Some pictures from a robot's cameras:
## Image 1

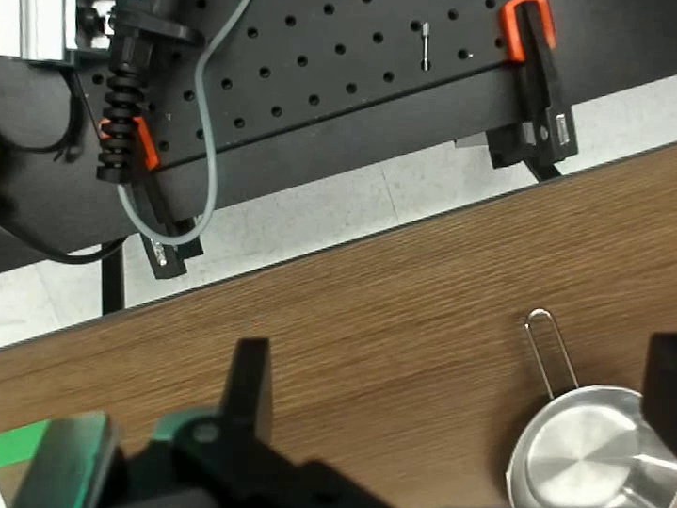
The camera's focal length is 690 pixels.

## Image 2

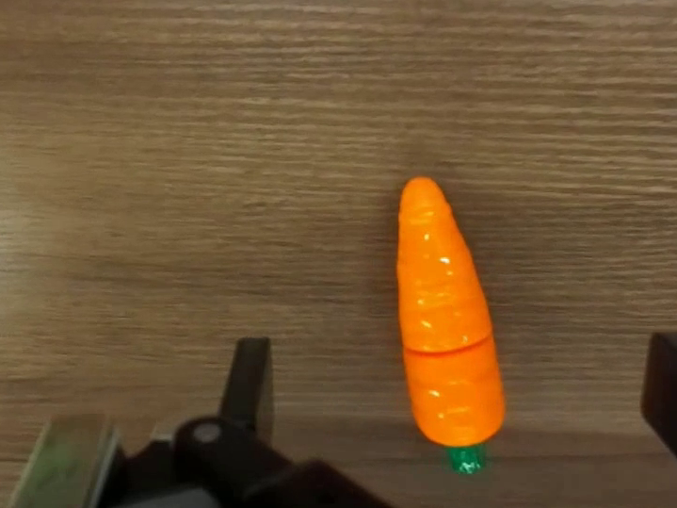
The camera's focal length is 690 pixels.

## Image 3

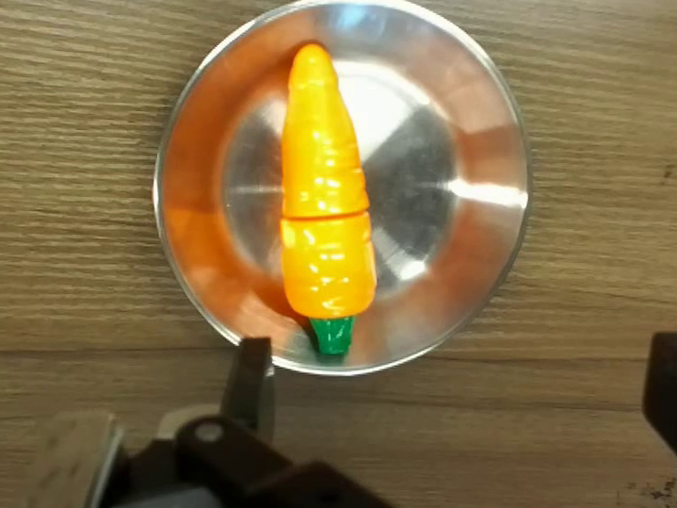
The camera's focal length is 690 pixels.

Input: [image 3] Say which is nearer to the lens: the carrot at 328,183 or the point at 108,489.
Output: The point at 108,489.
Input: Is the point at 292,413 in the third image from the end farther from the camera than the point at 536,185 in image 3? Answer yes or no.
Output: Yes.
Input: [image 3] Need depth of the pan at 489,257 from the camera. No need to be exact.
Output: 28 cm.
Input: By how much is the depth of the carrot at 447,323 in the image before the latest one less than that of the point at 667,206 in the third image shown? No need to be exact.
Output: 6 cm.
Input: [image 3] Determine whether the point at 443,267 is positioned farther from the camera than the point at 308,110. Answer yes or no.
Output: Yes.
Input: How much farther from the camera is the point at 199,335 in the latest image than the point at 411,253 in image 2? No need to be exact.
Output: 4 cm.
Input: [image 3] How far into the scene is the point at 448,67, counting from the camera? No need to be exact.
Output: 26 cm.
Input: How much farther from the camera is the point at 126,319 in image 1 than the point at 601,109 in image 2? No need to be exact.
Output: 24 cm.
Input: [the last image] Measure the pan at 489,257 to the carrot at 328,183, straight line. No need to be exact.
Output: 8 cm.
